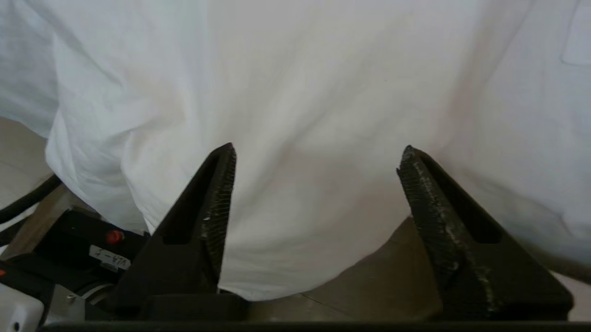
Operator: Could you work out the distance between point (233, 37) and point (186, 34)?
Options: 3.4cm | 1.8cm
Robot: 3.4cm
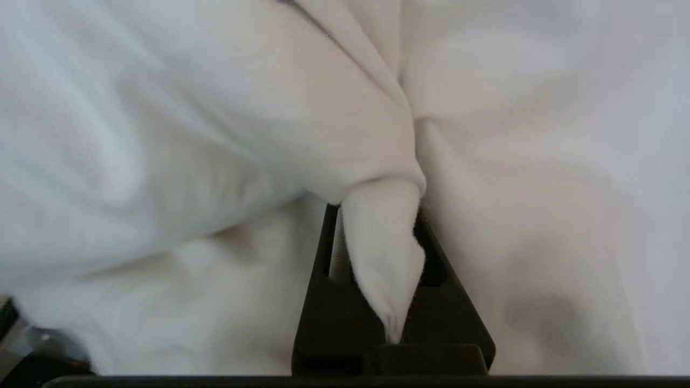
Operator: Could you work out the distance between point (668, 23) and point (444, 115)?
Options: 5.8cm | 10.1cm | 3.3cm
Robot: 10.1cm
